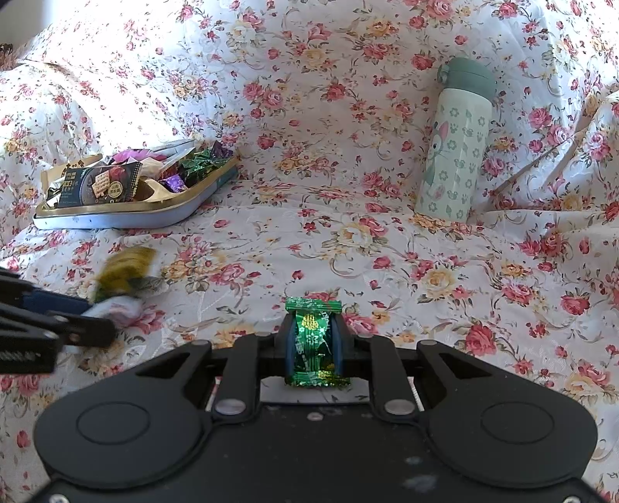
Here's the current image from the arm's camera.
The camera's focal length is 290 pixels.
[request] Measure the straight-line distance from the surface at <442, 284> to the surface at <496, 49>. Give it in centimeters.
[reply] 27.4 cm
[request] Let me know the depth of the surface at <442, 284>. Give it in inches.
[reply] 7.8 in
